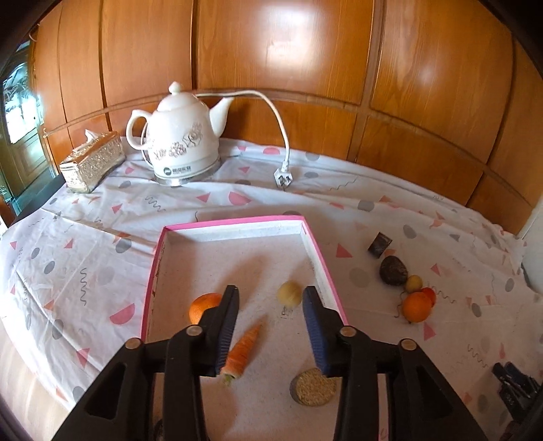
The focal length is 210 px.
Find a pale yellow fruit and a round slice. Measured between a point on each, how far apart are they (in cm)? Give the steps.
Pale yellow fruit: pixel (288, 294), depth ~ 21.5 cm
Round slice: pixel (314, 391), depth ~ 12.8 cm
Gap across the image ~ 6.2 cm
Depth gap = 21.5 - 12.8 = 8.7 cm
Distance = sqrt(gap across the image**2 + depth gap**2) = sqrt(6.2**2 + 8.7**2) = 10.7 cm
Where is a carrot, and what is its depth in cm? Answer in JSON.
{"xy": [243, 349], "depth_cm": 16.3}
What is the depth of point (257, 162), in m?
0.436
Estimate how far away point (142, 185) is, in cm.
36.9
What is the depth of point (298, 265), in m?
0.249
